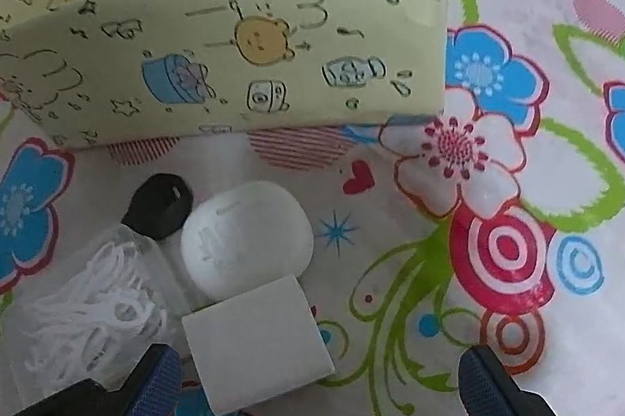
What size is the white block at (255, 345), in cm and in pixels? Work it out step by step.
Physical size ≈ 3.8 cm
Endpoints: (236, 296), (276, 396)
Apparent size = sqrt((276 - 236)^2 + (396 - 296)^2) = 108 px
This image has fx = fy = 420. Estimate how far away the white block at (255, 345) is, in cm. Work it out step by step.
Distance = focal length * physical size / apparent size = 420 * 3.8 / 108 = 14.8 cm
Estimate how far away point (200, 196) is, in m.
0.191
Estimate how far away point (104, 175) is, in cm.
20.1
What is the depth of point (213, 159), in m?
0.197
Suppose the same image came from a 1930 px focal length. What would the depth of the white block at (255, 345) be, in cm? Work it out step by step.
Distance = focal length * physical size / apparent size = 1930 * 3.8 / 108 = 67.9 cm
